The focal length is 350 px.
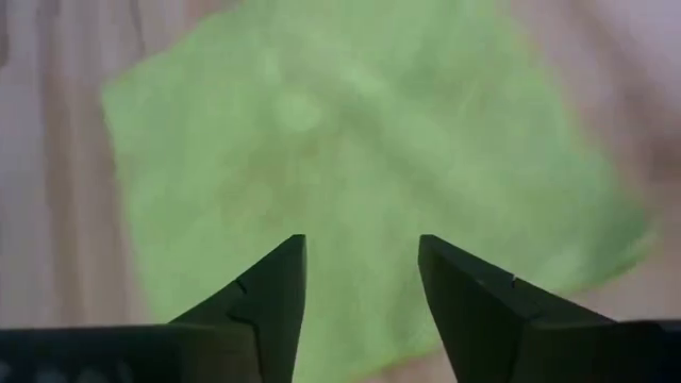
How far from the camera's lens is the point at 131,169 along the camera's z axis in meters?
0.27

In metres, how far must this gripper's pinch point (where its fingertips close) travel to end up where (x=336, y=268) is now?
0.11

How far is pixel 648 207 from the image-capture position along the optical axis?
6.82 inches

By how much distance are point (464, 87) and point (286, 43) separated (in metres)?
0.13

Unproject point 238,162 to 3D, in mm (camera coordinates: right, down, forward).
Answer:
(-71, -20, 246)

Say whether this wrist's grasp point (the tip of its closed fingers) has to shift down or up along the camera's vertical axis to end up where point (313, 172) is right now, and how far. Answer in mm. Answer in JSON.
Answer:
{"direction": "up", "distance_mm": 30}

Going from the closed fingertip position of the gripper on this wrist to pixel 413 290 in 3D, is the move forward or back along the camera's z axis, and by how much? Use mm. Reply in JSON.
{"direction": "forward", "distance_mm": 88}

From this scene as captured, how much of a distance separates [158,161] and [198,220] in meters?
0.06

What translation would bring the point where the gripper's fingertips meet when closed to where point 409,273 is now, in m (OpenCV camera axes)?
(0.030, 0.030, 0.090)

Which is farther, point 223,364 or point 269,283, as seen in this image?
point 269,283

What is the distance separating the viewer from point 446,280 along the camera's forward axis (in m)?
0.09

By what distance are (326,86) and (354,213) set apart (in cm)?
9.1

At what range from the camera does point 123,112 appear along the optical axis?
0.29 metres

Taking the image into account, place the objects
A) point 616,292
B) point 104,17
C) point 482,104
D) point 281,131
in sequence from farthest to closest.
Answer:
point 104,17 → point 281,131 → point 482,104 → point 616,292

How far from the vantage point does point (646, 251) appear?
0.558 ft

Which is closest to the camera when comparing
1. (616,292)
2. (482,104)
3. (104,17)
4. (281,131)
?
(616,292)

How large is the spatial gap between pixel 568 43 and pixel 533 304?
7.80 inches

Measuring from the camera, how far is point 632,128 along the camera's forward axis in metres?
0.18

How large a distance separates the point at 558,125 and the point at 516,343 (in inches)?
6.80

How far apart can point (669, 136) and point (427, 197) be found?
126 millimetres

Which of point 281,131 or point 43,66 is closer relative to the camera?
point 281,131

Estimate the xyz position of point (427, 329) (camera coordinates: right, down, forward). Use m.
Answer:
(0.049, 0.077, 0.191)

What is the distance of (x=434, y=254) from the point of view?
95 mm

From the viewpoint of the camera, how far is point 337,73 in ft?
0.78

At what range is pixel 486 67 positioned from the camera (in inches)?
8.30

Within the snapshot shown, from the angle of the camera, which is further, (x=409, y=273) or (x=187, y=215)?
(x=187, y=215)

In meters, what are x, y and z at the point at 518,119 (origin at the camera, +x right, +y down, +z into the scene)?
(0.104, -0.041, 0.200)
